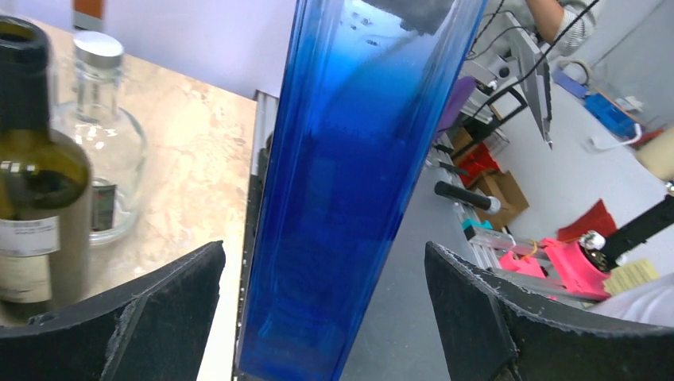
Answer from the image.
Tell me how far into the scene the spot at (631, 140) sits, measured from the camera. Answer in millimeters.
Close to 2028 millimeters.
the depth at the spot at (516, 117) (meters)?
I'd say 2.734 meters.
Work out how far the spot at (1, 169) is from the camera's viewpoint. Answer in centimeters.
About 20.9 centimeters.
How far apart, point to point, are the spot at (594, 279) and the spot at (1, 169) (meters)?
The distance is about 1.025 meters.
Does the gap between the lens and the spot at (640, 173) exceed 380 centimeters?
Nope
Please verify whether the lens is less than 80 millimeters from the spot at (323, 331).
Nope
